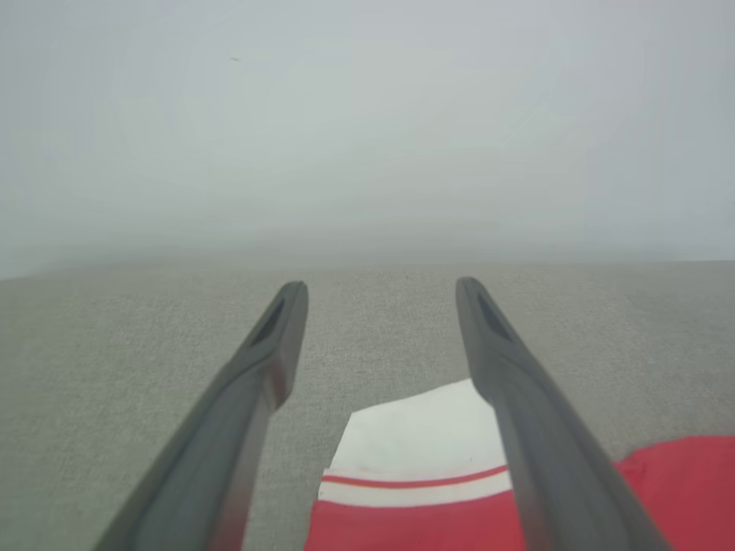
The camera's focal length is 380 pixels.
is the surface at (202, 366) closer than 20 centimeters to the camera no
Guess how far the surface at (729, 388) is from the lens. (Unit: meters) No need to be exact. 0.31
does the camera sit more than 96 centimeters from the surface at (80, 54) no
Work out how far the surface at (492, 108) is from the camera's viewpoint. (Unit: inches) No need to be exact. 18
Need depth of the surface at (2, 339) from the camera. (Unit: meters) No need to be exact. 0.32
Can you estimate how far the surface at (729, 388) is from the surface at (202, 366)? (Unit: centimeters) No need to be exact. 46
